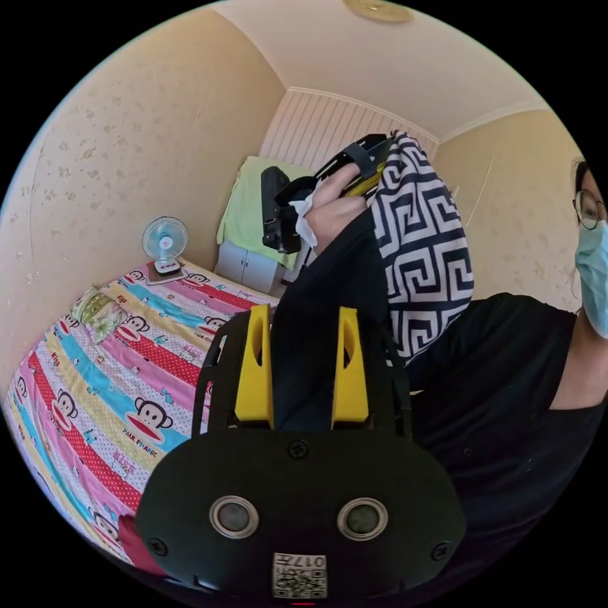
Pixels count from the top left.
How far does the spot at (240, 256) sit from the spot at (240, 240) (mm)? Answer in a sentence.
The segment joining the spot at (240, 240) and the spot at (240, 256) has a length of 197 mm.
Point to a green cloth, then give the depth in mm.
(245, 212), 1799 mm
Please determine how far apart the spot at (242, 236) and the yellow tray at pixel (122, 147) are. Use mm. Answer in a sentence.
There isn't a yellow tray in this view.
